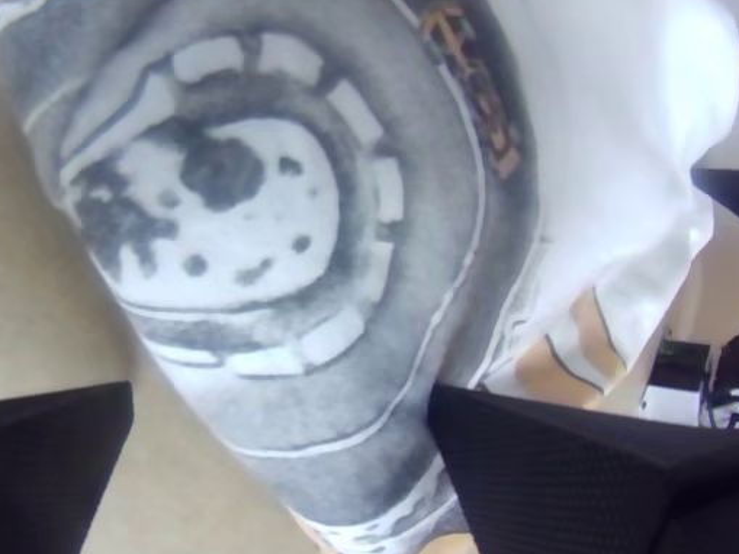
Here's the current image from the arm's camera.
What's the z-distance of pixel (354, 161) from the camera, in cm? No need to be exact.
8cm

What's the z-distance of pixel (485, 292) from the camera, in cm? No need to be exact.
11cm

What's the z-distance of pixel (701, 218) from the camera, in cm? No need to be exact.
21cm

